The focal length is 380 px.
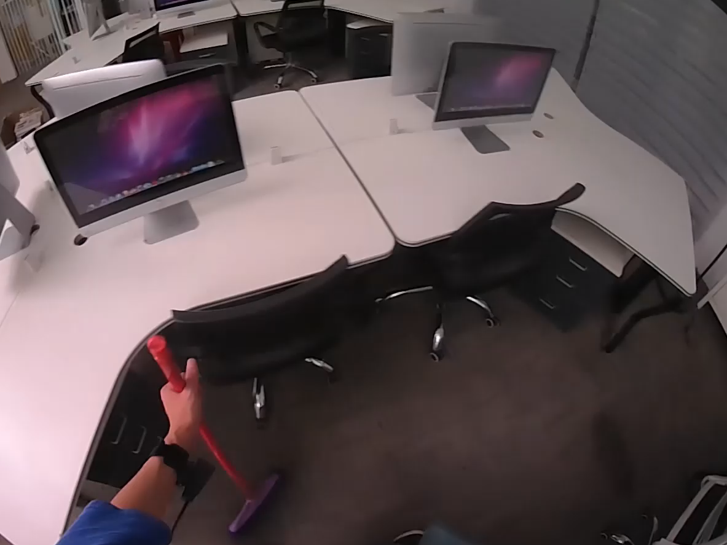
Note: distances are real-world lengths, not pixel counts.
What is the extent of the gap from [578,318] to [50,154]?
6.822 ft

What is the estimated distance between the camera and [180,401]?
19.00 inches

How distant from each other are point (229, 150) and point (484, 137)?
97.3cm

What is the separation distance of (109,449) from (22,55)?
6848mm

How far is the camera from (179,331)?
0.97m

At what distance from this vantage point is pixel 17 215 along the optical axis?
2.902 feet

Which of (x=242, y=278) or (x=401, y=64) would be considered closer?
(x=242, y=278)

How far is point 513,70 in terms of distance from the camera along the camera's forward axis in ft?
3.71

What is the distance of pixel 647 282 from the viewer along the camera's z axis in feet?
5.82

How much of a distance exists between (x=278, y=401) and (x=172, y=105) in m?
1.17

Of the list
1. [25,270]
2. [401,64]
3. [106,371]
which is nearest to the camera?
[106,371]

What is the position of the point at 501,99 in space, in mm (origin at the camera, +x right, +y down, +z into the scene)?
(516, -607, 1199)

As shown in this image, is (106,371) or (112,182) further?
(112,182)

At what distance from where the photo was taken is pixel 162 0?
94.46 inches

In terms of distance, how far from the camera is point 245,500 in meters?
1.02

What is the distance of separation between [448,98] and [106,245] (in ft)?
3.91

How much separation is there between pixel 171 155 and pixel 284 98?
694mm

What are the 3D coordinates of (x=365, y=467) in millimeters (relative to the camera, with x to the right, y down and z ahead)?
(31, 776, 1370)

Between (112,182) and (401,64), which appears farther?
(401,64)

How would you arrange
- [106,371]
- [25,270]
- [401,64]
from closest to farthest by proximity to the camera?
[106,371], [25,270], [401,64]

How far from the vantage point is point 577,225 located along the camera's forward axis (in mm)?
1303

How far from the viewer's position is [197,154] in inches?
36.06

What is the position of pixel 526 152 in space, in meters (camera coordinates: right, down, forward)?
(0.663, -0.462, 1.356)
